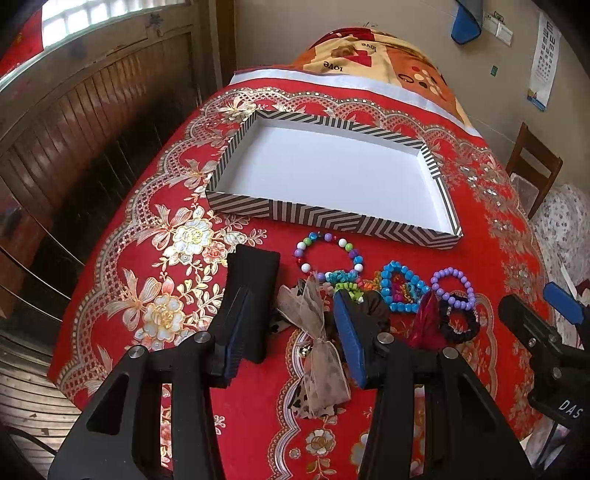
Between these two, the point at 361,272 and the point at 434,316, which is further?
the point at 361,272

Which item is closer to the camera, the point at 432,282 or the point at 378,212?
the point at 432,282

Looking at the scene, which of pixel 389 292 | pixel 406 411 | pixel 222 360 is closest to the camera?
pixel 406 411

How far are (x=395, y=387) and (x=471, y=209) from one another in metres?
0.411

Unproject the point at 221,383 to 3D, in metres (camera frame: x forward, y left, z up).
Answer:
(0.063, 0.024, -0.048)

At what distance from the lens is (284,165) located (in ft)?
1.074

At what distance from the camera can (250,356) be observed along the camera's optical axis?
0.172m

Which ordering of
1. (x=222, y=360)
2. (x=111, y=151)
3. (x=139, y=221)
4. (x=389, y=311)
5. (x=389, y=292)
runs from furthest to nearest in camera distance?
(x=111, y=151), (x=139, y=221), (x=389, y=292), (x=389, y=311), (x=222, y=360)

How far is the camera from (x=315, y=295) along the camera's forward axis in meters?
0.191

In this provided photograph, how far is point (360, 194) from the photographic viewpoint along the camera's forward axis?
0.304 meters

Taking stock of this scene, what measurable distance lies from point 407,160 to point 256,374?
1.345 ft

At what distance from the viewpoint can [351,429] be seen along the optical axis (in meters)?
0.152

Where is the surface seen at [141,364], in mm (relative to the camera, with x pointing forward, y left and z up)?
(57, 52, -42)

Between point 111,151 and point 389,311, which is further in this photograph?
point 111,151

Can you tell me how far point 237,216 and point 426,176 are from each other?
32.1 centimetres

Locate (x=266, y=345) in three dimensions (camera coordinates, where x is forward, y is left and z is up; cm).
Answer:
(19.2, 2.3, -9.4)

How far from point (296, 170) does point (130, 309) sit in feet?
0.940

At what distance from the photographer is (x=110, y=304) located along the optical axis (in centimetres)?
20.0

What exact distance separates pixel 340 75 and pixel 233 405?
64.3 centimetres

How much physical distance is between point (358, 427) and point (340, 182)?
0.996ft

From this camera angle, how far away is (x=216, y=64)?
23.08 inches

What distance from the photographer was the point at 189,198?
0.943 feet

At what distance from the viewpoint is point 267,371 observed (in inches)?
7.19
